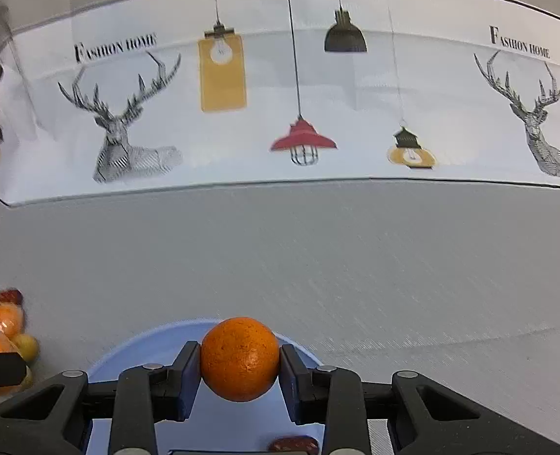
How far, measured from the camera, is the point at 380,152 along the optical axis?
1.451 ft

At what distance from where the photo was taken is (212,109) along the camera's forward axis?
46.5 centimetres

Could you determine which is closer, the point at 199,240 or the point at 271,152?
the point at 199,240

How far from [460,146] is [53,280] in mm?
517

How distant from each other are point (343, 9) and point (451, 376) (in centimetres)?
45.2

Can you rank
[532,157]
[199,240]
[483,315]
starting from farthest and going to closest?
[532,157]
[199,240]
[483,315]

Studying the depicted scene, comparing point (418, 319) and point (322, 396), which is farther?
point (418, 319)

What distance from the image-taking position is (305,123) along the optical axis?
46.0 cm

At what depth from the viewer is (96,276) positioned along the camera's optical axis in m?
0.319

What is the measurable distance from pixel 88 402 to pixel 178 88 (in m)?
0.466

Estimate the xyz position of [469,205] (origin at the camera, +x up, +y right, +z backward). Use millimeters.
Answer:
(29, 214, -373)

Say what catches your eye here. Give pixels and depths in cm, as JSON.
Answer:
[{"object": "white printed cloth", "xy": [292, 85], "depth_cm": 46.2}]

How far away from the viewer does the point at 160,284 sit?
311mm

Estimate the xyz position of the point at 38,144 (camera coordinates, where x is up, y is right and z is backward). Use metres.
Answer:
(0.143, -0.375, -0.479)

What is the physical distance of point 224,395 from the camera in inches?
4.98

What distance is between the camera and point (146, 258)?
0.335 meters

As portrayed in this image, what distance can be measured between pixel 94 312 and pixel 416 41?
514 mm

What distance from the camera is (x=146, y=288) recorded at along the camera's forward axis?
308 millimetres
